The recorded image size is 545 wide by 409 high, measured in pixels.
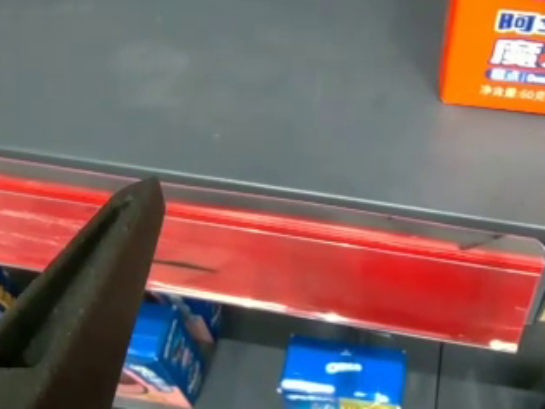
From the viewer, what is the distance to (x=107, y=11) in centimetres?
27.5

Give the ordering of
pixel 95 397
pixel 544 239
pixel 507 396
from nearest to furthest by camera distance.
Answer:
1. pixel 95 397
2. pixel 544 239
3. pixel 507 396

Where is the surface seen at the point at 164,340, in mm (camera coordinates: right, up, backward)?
(-92, -118, -502)

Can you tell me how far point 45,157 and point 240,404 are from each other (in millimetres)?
423

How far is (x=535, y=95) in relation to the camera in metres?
0.205

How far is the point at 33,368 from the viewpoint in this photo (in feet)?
0.256

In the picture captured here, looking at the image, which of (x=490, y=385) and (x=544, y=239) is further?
(x=490, y=385)

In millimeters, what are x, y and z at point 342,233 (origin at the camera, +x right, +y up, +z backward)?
(24, -10, -194)

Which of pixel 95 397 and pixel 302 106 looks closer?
pixel 95 397

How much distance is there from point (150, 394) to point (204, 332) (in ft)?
0.251

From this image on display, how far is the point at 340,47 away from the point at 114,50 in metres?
0.099

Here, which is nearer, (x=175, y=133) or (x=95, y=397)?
(x=95, y=397)

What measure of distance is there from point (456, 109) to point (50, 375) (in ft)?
0.604

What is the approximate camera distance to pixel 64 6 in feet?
0.919

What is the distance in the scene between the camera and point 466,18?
188 mm

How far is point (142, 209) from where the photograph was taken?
0.112 metres

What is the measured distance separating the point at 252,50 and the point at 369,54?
51mm

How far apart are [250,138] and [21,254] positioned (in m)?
0.106

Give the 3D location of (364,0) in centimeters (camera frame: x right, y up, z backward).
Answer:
(4.3, 9.5, -26.1)

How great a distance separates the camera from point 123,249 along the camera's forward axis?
0.338 feet

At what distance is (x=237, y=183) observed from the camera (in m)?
0.209

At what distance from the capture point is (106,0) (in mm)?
280

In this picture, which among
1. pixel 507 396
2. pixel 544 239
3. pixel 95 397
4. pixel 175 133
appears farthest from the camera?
pixel 507 396
